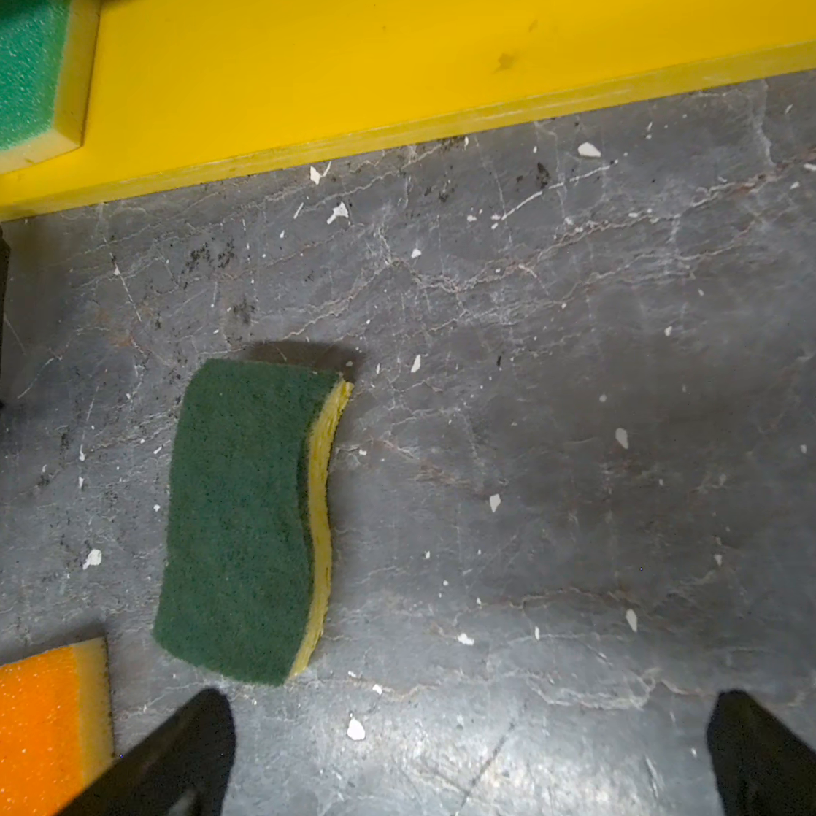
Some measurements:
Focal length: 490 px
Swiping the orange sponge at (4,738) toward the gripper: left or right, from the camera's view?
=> Right
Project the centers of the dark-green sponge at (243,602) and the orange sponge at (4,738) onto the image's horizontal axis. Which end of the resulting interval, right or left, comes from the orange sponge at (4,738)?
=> Left
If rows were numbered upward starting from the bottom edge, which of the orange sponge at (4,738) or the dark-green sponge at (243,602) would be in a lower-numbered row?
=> The orange sponge
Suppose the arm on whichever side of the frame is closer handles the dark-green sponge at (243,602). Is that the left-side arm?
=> Yes
